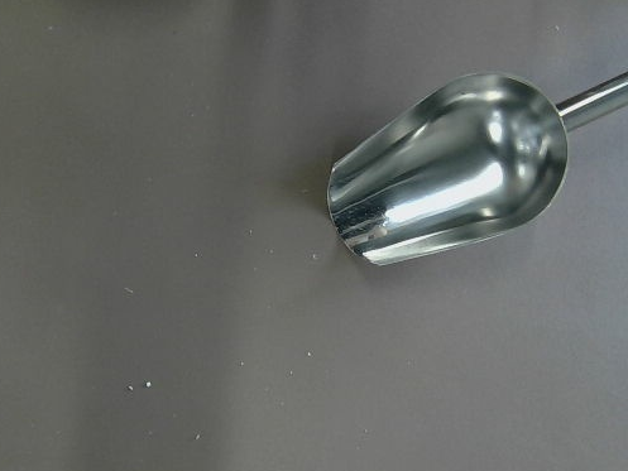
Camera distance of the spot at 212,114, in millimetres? Approx. 385 millimetres.
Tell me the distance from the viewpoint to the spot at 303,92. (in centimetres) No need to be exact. Approx. 39 centimetres.
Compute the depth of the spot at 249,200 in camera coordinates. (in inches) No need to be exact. Approx. 15 inches.
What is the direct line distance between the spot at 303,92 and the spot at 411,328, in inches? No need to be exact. Approx. 7 inches.
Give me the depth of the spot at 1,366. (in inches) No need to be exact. Approx. 15 inches.
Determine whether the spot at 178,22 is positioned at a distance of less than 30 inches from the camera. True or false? True.
